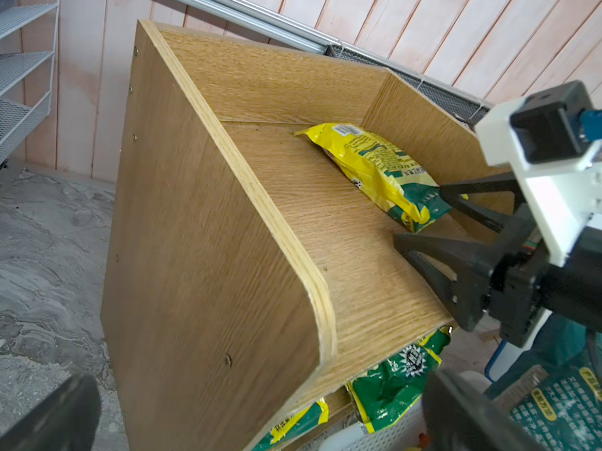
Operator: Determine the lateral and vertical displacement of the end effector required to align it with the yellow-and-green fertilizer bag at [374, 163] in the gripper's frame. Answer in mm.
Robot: right 100; down 32
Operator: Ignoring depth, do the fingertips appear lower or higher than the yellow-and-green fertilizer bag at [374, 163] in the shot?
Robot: lower
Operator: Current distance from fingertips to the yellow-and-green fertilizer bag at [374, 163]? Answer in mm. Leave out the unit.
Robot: 242
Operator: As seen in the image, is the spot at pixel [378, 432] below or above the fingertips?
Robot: below
